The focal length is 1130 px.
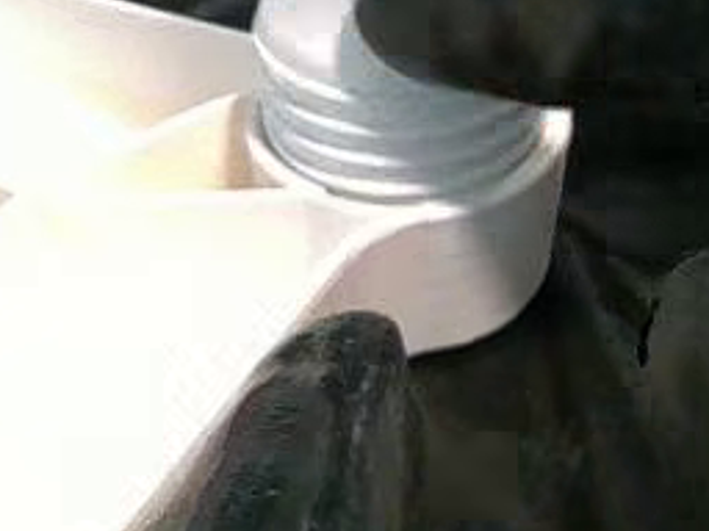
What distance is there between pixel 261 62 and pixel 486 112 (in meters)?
0.032

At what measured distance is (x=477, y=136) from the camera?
0.152m

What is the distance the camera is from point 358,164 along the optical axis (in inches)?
6.03

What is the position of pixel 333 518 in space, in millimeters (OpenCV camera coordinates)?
(-1, 15, 67)

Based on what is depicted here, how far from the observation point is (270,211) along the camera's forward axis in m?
0.154

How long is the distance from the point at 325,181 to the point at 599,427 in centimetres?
5.4

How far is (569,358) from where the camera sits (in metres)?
0.175

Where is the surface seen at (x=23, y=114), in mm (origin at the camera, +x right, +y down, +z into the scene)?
(-56, -26, 196)

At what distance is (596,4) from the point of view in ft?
0.408

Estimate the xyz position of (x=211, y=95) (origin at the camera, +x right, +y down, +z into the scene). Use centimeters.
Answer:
(-2.2, -2.7, 17.9)

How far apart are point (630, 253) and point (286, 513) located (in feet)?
0.431

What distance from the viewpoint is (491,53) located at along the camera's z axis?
132 mm

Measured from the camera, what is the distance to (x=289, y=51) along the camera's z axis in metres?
0.150

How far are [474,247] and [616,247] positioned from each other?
0.126 feet

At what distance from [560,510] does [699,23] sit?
0.070 metres

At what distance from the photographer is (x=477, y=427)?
16.7cm

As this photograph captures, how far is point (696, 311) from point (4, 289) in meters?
0.093

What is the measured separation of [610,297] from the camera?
0.182 m
